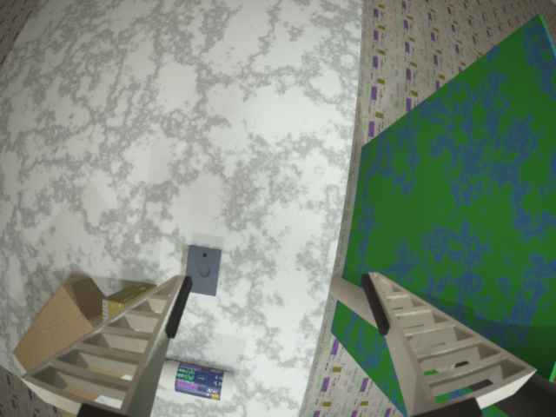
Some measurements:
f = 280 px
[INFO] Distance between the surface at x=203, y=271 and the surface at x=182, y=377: 6.0 inches
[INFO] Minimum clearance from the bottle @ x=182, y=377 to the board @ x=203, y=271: 4.2 inches
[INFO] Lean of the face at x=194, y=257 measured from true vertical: 90°
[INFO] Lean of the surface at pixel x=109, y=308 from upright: 90°
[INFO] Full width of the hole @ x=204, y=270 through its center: 0.7 inches
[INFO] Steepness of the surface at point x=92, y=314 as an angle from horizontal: 90°
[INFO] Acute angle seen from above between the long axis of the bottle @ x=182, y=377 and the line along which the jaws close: 11°
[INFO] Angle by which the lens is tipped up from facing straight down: 7°
